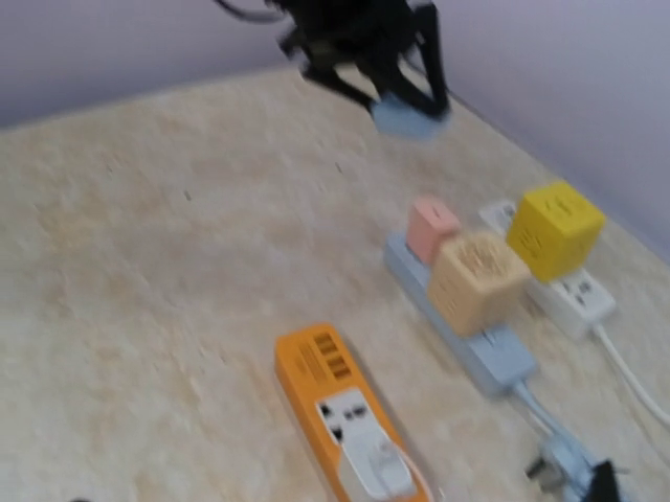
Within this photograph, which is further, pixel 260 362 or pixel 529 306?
pixel 529 306

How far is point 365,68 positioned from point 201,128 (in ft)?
1.21

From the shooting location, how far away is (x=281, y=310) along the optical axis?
0.45 meters

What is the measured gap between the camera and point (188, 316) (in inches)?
17.10

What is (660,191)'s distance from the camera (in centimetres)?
56.5

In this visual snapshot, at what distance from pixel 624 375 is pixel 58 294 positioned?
0.50 meters

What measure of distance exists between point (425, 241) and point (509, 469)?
19.8cm

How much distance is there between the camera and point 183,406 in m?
0.38

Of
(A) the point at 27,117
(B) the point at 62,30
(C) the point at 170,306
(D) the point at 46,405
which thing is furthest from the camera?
(A) the point at 27,117

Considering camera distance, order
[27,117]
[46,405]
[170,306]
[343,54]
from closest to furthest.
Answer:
[343,54], [46,405], [170,306], [27,117]

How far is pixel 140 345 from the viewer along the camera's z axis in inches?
16.08

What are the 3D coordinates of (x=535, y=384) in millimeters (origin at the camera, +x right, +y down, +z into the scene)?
(171, 111, 420)

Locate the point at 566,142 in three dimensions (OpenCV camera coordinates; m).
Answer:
(0.312, -0.143, 0.660)

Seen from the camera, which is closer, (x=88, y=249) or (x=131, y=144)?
(x=88, y=249)

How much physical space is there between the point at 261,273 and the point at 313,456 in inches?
7.05

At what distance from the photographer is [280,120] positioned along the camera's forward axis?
67.0 centimetres

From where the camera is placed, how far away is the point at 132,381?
38.4 centimetres

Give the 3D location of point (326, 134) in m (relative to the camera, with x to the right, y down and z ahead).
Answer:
(-0.005, -0.146, 0.656)

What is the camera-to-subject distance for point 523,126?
0.71 m

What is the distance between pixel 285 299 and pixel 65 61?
45.4 centimetres

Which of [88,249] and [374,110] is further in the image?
[88,249]

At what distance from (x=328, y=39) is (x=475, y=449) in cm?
30.4

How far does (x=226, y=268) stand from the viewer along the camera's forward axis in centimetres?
47.8
